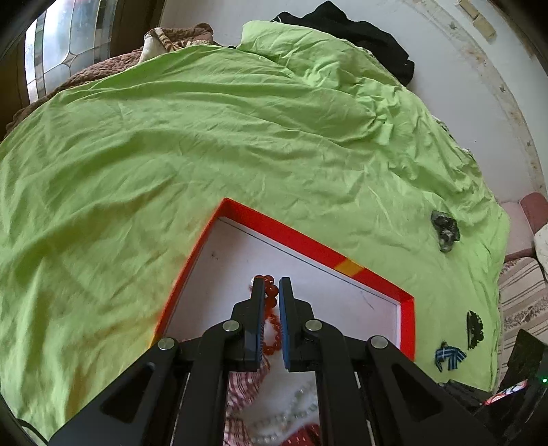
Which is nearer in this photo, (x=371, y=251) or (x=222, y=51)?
(x=371, y=251)

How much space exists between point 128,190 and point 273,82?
28.8 centimetres

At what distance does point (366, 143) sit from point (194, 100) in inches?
13.54

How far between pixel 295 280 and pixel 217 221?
87mm

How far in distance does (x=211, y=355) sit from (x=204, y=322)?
0.08 meters

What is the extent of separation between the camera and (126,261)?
0.429 feet

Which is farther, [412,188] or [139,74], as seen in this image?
[412,188]

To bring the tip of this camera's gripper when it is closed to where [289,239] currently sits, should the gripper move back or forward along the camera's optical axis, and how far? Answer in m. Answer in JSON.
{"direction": "forward", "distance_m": 0.058}

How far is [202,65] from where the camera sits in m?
0.27

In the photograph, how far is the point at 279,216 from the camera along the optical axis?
0.22 metres

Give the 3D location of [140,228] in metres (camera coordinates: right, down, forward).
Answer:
(-0.107, -0.001, 0.146)

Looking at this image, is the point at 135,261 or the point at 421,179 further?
the point at 421,179

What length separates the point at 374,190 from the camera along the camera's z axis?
0.34 meters

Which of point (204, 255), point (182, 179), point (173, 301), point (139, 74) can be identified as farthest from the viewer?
point (139, 74)

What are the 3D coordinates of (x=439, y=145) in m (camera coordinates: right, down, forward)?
(0.409, -0.206, 0.365)

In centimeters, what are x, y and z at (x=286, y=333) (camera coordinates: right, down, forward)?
(0.6, 4.3, 8.0)

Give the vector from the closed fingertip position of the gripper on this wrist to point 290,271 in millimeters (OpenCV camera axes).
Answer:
(17, 3, 58)

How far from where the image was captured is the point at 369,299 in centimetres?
21.5

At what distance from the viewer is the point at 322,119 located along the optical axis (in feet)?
1.07

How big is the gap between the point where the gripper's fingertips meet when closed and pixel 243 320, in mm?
46

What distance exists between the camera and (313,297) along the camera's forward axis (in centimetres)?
18.6

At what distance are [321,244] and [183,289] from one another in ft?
0.40

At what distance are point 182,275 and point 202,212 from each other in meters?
0.07

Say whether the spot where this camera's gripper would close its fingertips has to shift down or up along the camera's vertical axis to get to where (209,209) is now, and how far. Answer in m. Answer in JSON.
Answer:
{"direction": "up", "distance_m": 0.052}

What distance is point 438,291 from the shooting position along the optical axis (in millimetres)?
302

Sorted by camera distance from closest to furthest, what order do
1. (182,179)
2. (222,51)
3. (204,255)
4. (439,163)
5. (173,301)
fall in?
(173,301) < (204,255) < (182,179) < (222,51) < (439,163)

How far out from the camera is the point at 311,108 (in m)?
0.31
